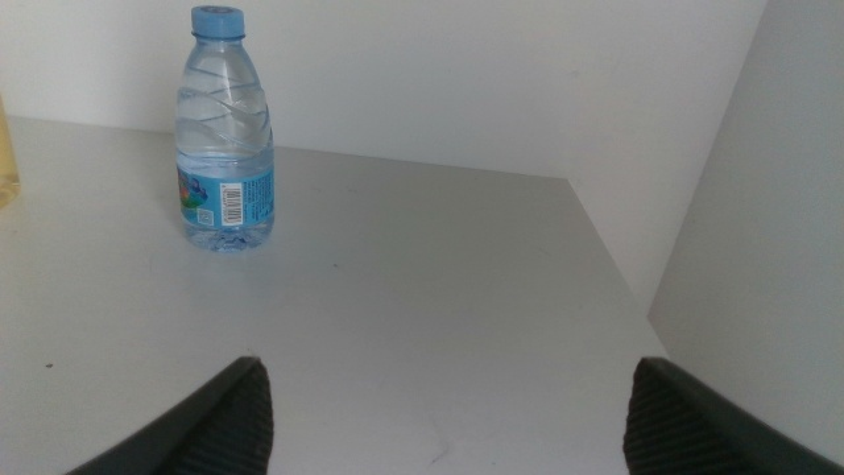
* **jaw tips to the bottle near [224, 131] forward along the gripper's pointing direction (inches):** 11.9
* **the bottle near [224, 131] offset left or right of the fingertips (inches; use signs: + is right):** -5.5
